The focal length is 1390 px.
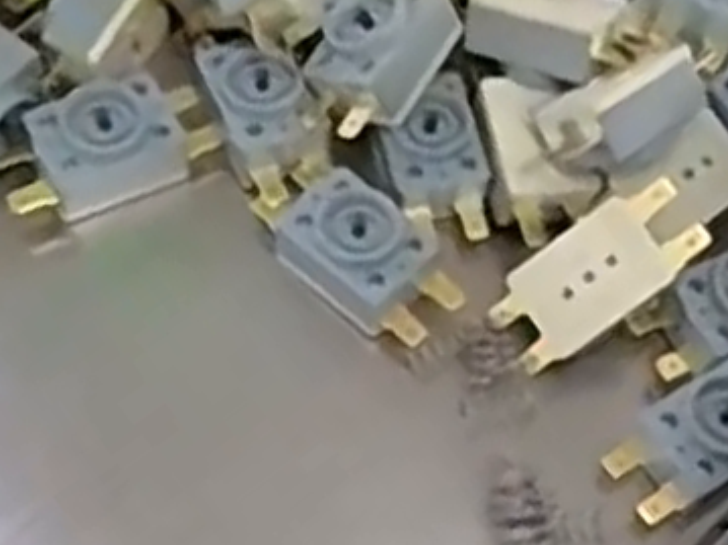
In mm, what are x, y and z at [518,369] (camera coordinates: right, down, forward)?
(40, 25, 360)

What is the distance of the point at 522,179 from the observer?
1.220 ft

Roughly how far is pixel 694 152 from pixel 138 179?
15.0cm

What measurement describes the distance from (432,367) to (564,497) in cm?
4.9

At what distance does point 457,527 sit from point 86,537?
91mm

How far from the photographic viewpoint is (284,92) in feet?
1.258

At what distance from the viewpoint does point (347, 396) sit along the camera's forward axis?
363 mm

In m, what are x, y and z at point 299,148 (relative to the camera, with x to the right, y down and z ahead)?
(-0.017, -0.033, 0.383)

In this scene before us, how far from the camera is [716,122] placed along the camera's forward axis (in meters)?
0.377

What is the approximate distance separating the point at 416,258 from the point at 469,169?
0.033m

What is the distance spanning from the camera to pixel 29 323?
376 mm

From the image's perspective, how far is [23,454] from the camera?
1.160 feet

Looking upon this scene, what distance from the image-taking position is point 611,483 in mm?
354

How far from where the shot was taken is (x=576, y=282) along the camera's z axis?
355mm

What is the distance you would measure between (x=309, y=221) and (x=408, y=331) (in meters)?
0.039

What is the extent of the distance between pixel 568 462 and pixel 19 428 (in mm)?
140

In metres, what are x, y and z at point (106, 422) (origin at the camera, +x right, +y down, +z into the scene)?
(-0.066, 0.039, 0.360)

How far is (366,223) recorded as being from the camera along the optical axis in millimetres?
365
